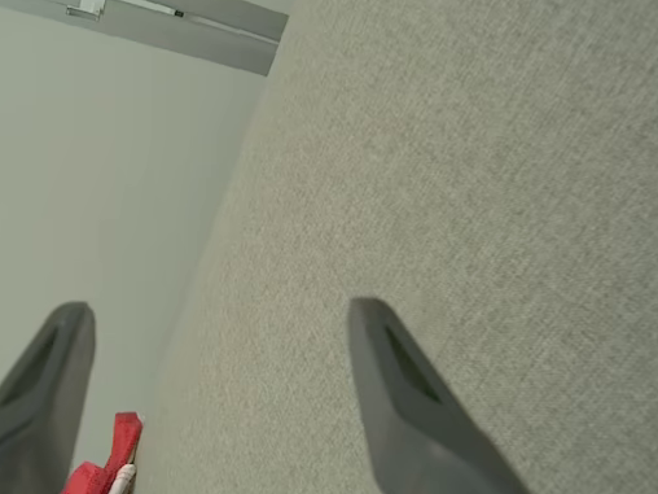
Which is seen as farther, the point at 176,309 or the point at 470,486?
the point at 176,309

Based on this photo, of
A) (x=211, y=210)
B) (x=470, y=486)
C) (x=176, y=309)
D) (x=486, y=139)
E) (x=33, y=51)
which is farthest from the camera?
(x=176, y=309)

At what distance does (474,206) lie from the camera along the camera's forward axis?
21.8 cm

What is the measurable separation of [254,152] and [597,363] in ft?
0.963

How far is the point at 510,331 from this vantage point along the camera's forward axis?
196mm

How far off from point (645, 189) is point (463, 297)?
0.062 meters

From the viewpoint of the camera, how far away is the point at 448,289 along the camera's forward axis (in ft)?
0.721

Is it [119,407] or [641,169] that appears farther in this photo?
[119,407]

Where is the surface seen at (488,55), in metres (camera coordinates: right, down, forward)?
(0.051, -0.062, 0.225)

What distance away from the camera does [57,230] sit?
800 mm

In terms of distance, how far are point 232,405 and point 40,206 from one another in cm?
54.2

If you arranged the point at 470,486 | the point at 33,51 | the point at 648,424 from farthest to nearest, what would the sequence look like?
the point at 33,51
the point at 648,424
the point at 470,486

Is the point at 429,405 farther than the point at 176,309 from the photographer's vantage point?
No

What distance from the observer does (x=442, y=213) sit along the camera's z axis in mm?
230

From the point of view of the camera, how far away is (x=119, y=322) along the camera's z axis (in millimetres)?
910

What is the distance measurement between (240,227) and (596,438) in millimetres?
280

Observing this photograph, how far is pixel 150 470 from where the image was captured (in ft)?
1.682

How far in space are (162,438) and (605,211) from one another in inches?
16.24

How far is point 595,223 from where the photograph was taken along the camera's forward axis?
180 millimetres

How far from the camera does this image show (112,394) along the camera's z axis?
97.8 centimetres

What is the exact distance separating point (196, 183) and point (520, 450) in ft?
2.262

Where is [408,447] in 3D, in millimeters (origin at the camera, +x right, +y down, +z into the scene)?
(10, 26, 84)

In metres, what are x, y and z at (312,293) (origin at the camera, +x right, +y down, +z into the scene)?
(-0.008, 0.022, 0.296)
